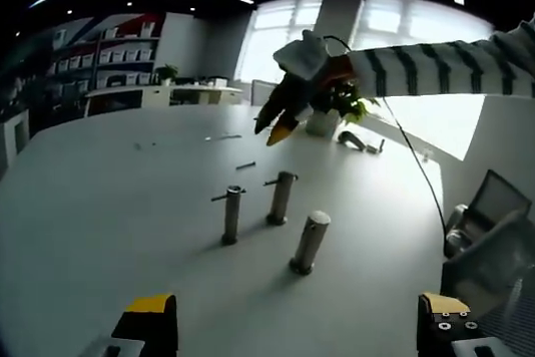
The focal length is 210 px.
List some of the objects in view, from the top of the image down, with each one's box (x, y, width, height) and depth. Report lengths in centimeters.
1. green potted plant: [155, 64, 23, 22], 222.7 cm
2. gray mesh chair: [250, 79, 28, 27], 153.2 cm
3. green potted plant: [306, 80, 72, 58], 73.3 cm
4. white cabinet: [142, 85, 29, 23], 199.9 cm
5. white cabinet: [218, 91, 24, 14], 281.0 cm
6. metal cylindrical pin: [266, 171, 32, 55], 26.5 cm
7. metal cylindrical pin: [221, 186, 23, 59], 19.0 cm
8. metal cylindrical pin: [290, 211, 41, 64], 17.9 cm

